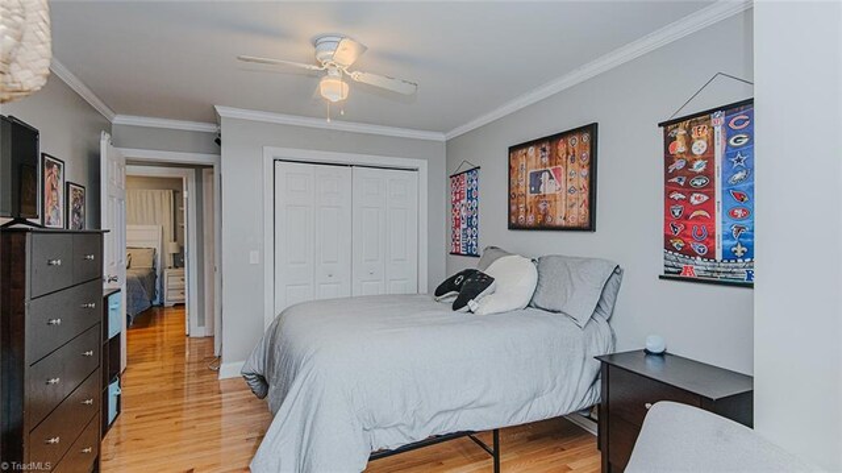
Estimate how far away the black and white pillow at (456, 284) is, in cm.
328.5
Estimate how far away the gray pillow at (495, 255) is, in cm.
356.8
